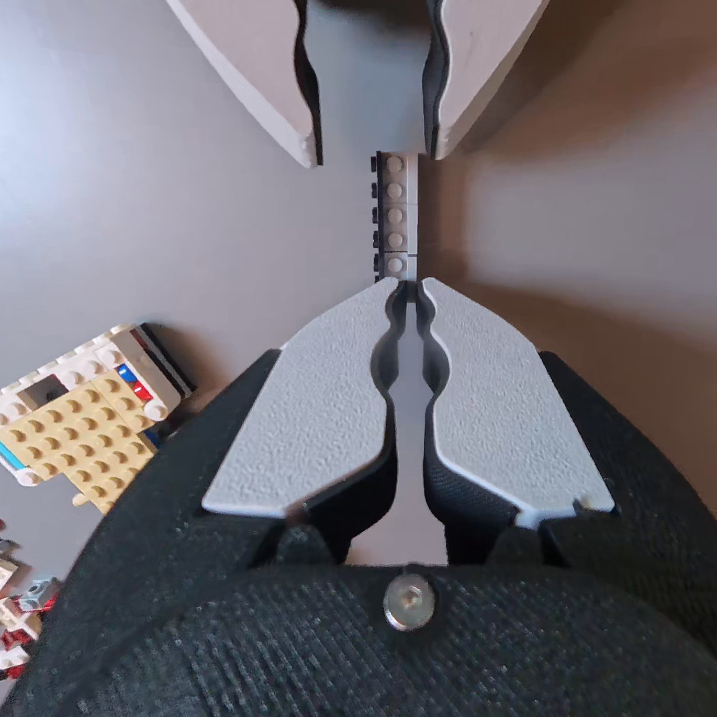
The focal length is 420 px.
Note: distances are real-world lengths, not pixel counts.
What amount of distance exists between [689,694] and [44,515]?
24.0 cm

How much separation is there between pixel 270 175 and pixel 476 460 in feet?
0.393

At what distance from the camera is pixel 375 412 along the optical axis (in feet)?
0.268

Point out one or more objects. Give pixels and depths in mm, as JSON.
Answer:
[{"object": "grey table", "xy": [73, 82], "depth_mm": 138}]

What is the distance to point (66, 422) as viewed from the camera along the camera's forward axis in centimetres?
16.7

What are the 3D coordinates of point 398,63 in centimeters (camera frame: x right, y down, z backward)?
(1.4, -9.6, -12.6)

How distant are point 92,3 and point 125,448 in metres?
0.145

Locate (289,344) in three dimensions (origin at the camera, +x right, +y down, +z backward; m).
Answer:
(-0.015, -0.004, -0.101)

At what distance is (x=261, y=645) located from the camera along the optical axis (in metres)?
0.052

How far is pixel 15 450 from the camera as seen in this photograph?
0.173 meters

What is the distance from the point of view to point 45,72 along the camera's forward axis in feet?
0.452

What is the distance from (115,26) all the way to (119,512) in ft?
0.473

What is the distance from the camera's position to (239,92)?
3.74 inches

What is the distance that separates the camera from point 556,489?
6.6 cm

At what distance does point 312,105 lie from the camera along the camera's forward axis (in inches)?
3.77
